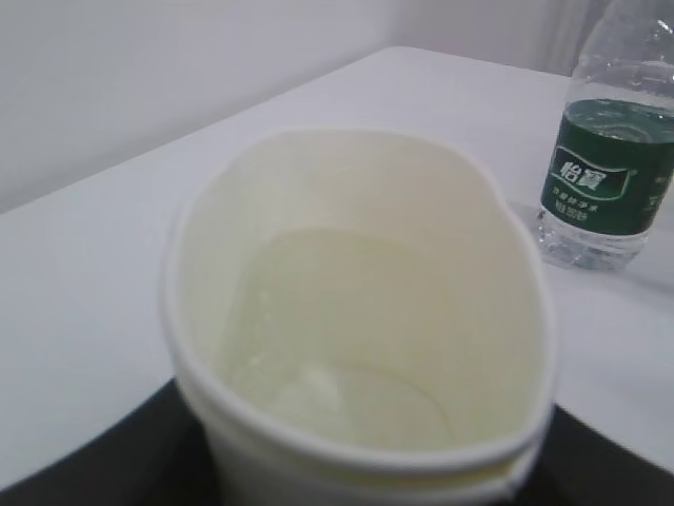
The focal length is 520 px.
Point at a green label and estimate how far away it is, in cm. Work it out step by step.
Position in the image: (609, 174)
Edge pixels: (594, 231), (629, 103)
Apparent size = sqrt((629 - 594)**2 + (231 - 103)**2) = 133 px
True size ~ 6.4 cm
Distance = focal length * true size / apparent size = 520 * 6.4 / 133 = 25.0 cm
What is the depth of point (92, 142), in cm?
37.0
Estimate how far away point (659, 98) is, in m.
0.233
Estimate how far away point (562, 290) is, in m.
0.278
